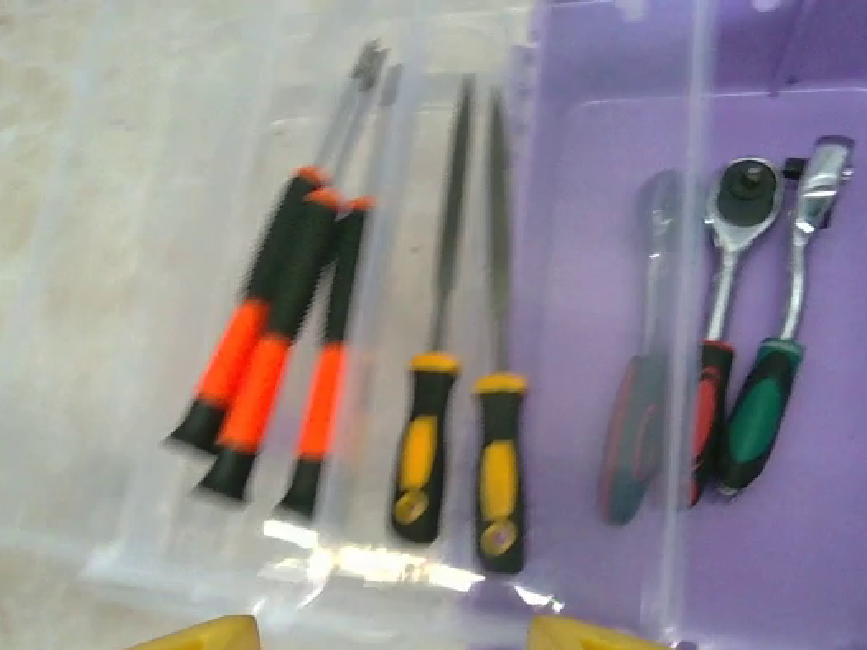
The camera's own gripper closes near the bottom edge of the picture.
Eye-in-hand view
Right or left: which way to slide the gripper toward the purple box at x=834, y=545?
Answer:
Right
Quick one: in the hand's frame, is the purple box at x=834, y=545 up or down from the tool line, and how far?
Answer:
78 mm down
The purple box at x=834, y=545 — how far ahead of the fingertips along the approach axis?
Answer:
~122 mm
